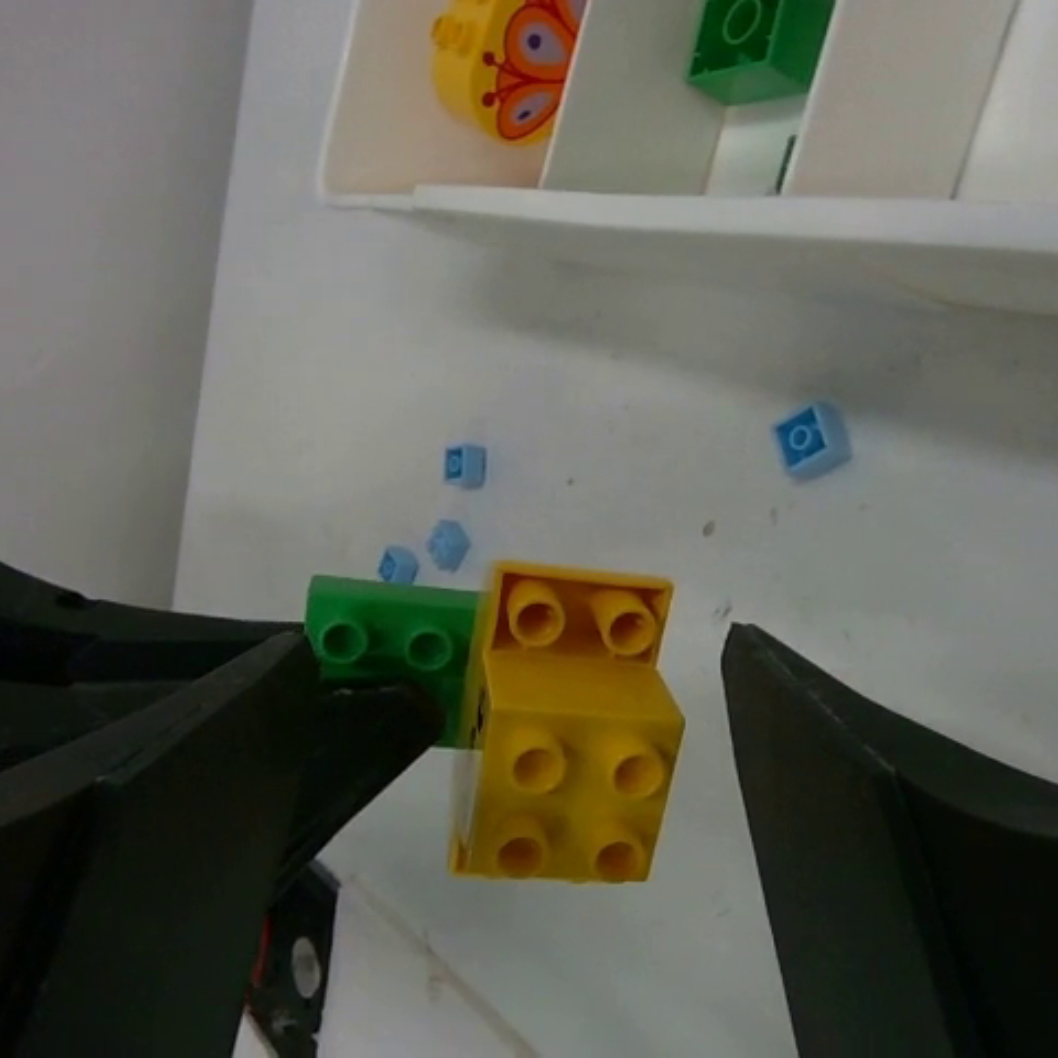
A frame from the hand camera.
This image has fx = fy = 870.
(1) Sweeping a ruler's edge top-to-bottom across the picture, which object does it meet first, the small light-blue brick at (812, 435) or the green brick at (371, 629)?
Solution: the small light-blue brick
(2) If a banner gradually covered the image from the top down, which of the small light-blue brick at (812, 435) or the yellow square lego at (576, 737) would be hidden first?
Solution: the small light-blue brick
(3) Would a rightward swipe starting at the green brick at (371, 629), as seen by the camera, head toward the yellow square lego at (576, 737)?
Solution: yes
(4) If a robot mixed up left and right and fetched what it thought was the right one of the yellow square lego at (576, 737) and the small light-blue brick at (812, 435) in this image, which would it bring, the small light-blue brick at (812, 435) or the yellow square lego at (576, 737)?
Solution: the yellow square lego
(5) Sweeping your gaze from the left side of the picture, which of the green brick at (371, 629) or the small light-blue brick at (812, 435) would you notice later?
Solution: the small light-blue brick
